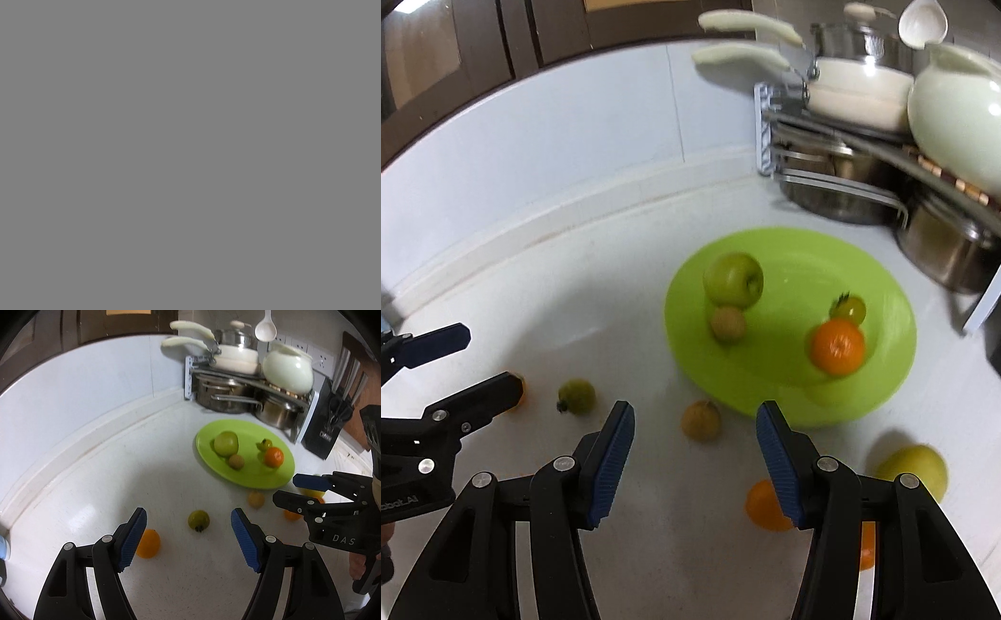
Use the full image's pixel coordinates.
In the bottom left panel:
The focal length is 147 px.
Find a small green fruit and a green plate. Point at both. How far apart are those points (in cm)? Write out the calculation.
Small green fruit: pixel (199, 521), depth: about 17.5 cm
Green plate: pixel (245, 477), depth: about 23.5 cm
Gap in the image plane: about 9.7 cm
Depth gap = 23.5 - 17.5 = 6.0 cm
Distance = sqrt(gap in the image plane^2 + depth gap^2) = sqrt(9.7^2 + 6.0^2) = 11.4 cm
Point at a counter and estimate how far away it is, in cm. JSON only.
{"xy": [95, 477], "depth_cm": 24.5}
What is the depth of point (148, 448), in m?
0.302
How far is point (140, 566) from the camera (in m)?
0.151
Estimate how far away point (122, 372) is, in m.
0.271
